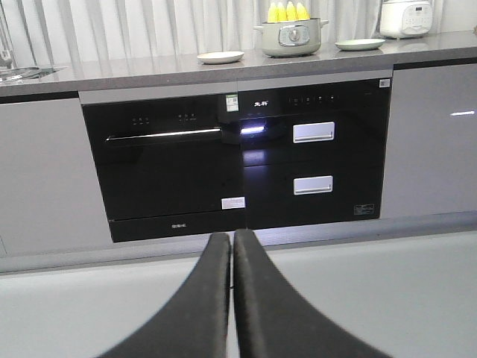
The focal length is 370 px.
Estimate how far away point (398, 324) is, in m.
1.213
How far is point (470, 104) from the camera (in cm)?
143.2
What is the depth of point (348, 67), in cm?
135.6
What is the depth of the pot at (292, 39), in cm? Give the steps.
Physical size ≈ 12.8 cm
Opposite edges: (291, 20), (294, 55)
Size in pixels = √((294 − 291)² + (55 − 20)²) = 35 px
Depth = focal length × physical size / size in pixels = 370 × 12.8 / 35 = 135.3 cm
